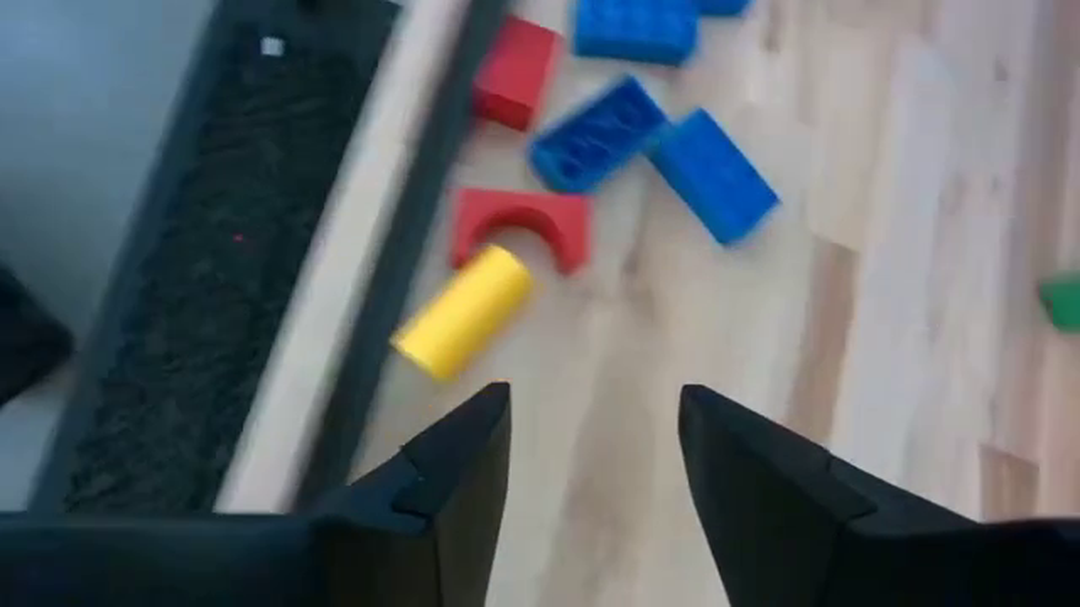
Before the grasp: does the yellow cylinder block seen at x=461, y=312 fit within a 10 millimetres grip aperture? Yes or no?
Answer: no
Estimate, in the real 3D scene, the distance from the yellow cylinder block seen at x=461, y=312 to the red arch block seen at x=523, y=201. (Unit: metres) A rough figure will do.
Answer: 0.06
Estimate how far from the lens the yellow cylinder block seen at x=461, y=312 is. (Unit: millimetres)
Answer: 229
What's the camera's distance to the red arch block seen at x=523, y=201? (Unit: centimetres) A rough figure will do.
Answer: 24
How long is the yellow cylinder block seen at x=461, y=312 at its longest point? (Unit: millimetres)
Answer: 62
